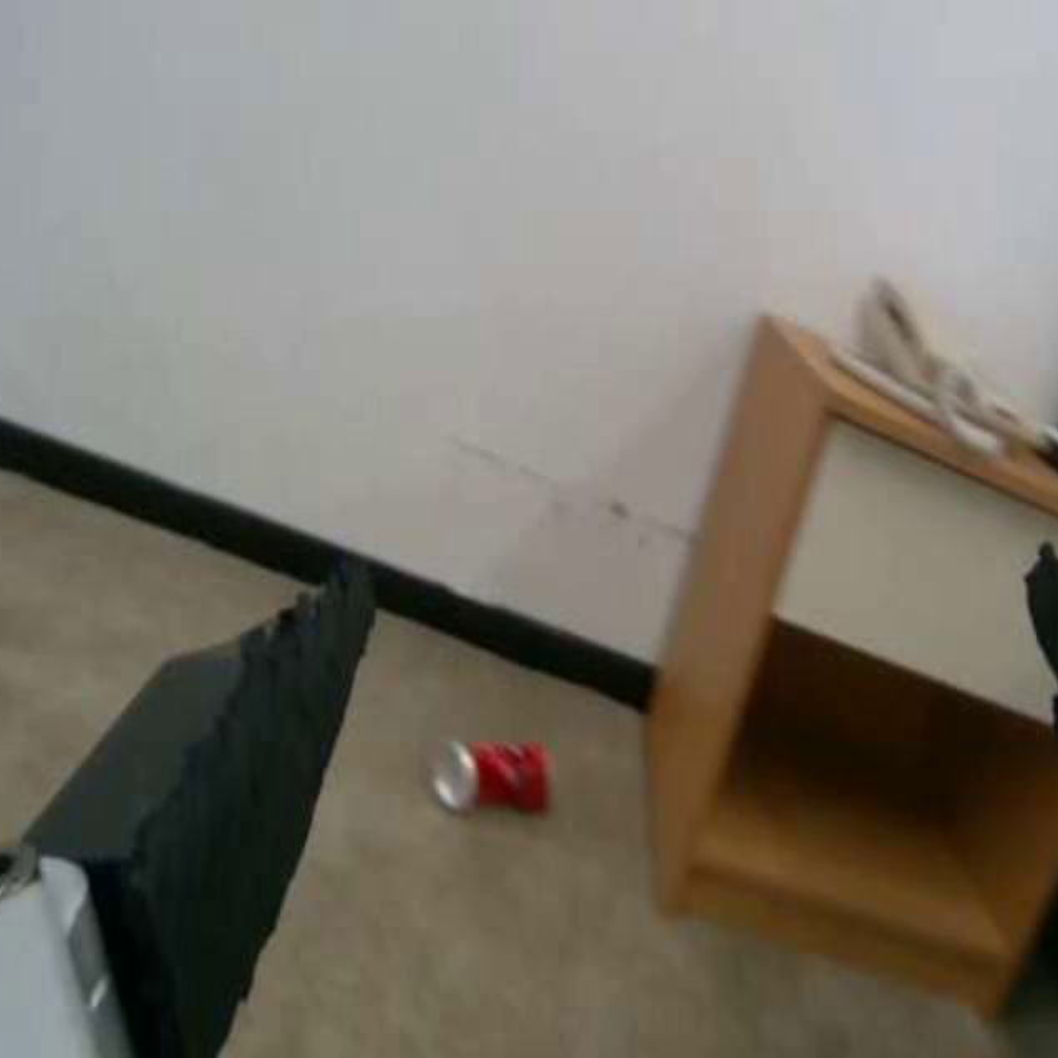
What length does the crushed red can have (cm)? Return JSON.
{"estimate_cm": 12.5}

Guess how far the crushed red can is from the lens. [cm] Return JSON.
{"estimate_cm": 84.1}

